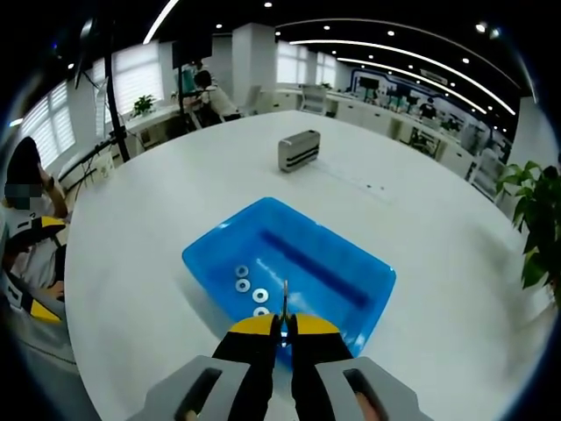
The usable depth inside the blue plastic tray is 5.0cm.
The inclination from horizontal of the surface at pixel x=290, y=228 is 83 degrees.
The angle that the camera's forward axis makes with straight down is 50 degrees.
